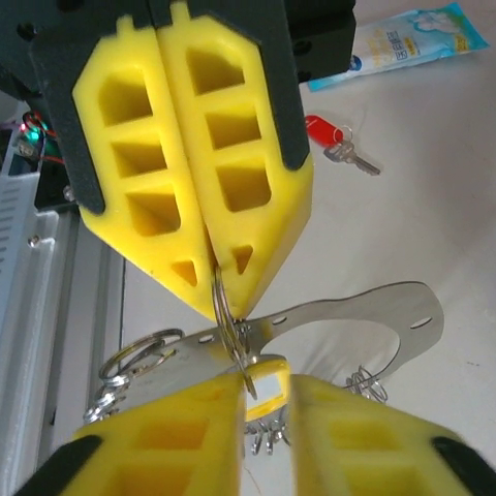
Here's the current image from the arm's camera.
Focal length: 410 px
Question: To fix the centring error on the red key at [323, 132], should the camera be rotated right or left?
Options: right | left
Answer: right

Question: If the photo were flipped upside down, which of the red key at [323, 132] or the blue-and-white packet at [399, 43] would end up nearer the top edge?
Options: the red key | the blue-and-white packet
Answer: the red key

Question: Does hugging the left side of the frame give more or less clearance from the blue-and-white packet at [399, 43] than hugging the right side?
Options: more | less
Answer: more

Question: Is a small leftward camera yaw a good way to centre the blue-and-white packet at [399, 43]?
Options: yes | no
Answer: no

Question: If this photo were mirrored left to right, would the red key at [323, 132] end up on the right half?
Options: yes | no
Answer: no

